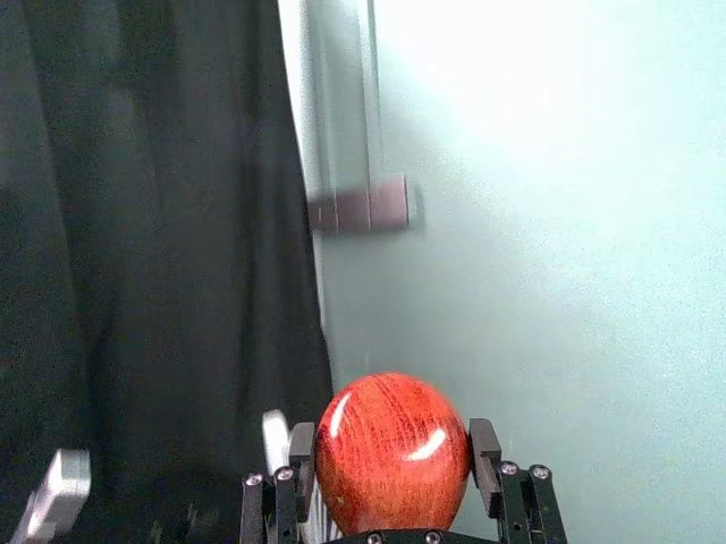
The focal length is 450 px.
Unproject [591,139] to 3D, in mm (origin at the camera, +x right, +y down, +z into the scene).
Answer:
(368, -214, 713)

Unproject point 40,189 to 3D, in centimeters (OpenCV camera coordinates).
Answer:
(-52.6, -13.6, 72.3)

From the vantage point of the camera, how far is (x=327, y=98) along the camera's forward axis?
3.319ft

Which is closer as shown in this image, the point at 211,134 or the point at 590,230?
the point at 590,230

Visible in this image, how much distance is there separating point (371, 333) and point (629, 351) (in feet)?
1.647

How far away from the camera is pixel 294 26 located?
102.7 cm

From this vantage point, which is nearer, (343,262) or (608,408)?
(608,408)

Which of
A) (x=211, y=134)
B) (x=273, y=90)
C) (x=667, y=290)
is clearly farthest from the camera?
(x=273, y=90)

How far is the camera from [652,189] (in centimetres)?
67.2

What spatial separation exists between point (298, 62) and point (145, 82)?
34.6 centimetres

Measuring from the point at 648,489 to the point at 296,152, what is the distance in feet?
3.062

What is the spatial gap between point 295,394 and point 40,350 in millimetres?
510

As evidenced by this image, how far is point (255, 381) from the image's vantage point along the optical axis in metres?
0.999

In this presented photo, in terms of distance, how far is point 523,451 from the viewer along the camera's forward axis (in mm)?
819

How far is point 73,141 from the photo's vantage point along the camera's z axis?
2.501ft

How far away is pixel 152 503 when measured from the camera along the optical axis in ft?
2.570

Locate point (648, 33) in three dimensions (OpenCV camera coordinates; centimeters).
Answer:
(42.3, -35.6, 65.5)

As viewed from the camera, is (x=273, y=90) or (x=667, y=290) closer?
(x=667, y=290)

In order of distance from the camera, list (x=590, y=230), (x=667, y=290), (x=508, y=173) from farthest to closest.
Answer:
(x=508, y=173) → (x=590, y=230) → (x=667, y=290)

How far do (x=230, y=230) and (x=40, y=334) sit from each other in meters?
0.391

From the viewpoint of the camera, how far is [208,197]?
0.926m

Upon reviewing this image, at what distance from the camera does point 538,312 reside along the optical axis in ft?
2.578

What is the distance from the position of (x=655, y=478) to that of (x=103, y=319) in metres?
0.967
